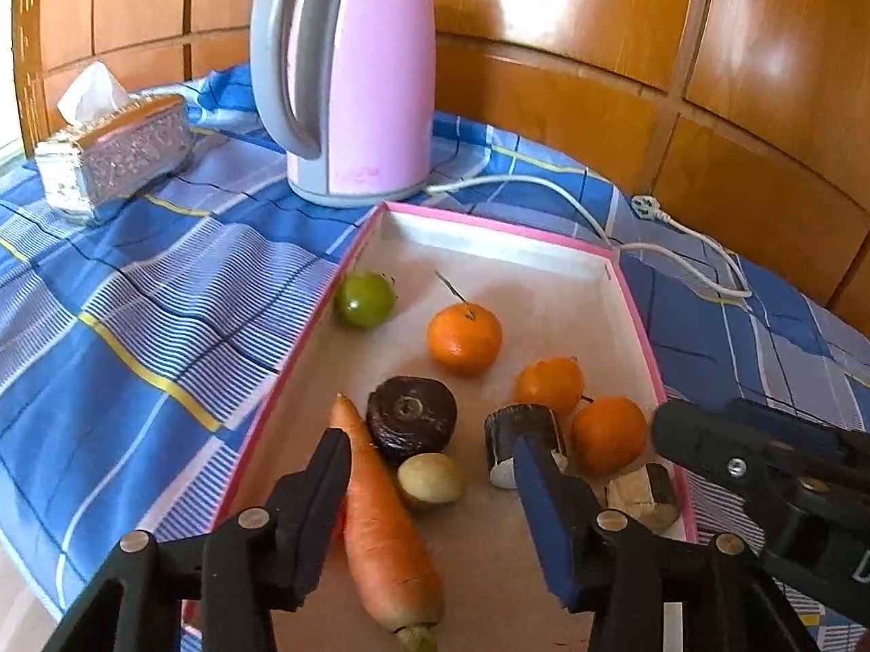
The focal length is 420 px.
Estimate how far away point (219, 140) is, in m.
0.457
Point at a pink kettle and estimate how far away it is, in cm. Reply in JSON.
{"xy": [360, 68], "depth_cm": 27.4}
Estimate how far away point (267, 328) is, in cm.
23.5
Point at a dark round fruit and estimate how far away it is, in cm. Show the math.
Location: (411, 416)
Edge pixels: (367, 430), (456, 401)
Apparent size = √((456 − 367)² + (430 − 401)²) = 94 px
Actual size ≈ 4.1 cm
Depth = focal length × actual size ÷ apparent size = 420 × 4.1 ÷ 94 = 18.3 cm
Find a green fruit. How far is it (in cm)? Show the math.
Location: (365, 301)
Edge pixels: (335, 293), (394, 307)
Apparent size = √((394 − 335)² + (307 − 293)²) = 61 px
Actual size ≈ 3.4 cm
Depth = focal length × actual size ÷ apparent size = 420 × 3.4 ÷ 61 = 23.4 cm
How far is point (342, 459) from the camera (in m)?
0.101
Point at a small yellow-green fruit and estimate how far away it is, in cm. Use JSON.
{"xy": [431, 479], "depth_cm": 15.3}
